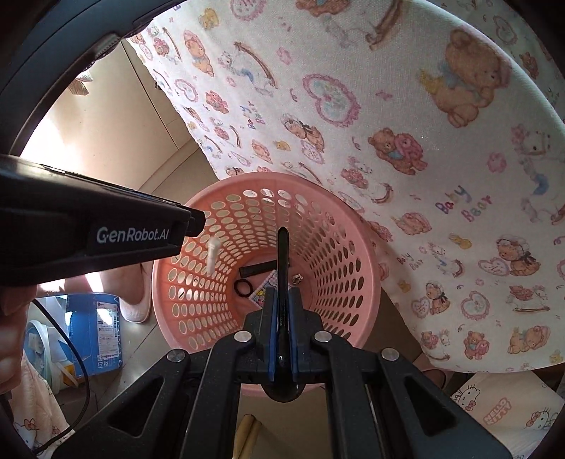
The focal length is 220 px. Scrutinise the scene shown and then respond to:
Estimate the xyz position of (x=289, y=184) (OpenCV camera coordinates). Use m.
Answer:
(0.008, -0.061, 0.245)

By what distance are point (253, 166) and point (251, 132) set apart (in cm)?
8.6

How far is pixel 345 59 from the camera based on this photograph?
0.214 ft

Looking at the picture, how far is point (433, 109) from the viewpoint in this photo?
59mm

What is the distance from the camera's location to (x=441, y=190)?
0.308 feet

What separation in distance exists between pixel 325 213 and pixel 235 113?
15.2 centimetres

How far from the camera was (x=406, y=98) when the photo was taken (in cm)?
6.4

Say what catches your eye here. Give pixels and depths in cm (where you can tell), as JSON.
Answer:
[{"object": "black ring", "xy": [244, 287]}, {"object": "blue box", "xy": [99, 332]}, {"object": "thin black stick", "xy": [283, 247], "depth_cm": 13.1}, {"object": "pink perforated basket", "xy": [162, 282], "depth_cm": 21.3}]

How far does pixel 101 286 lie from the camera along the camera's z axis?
0.279m

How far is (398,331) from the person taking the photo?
1.229ft

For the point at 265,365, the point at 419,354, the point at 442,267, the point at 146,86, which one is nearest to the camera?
the point at 265,365

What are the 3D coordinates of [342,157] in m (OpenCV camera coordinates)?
(0.042, -0.057, 0.142)

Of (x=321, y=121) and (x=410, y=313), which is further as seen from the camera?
(x=410, y=313)

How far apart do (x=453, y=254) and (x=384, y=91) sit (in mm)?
131

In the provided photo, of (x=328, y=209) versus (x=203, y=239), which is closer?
(x=328, y=209)

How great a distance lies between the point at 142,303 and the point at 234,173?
0.334 metres

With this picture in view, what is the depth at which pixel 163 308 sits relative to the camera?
20.0 centimetres

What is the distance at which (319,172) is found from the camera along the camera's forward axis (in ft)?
0.643
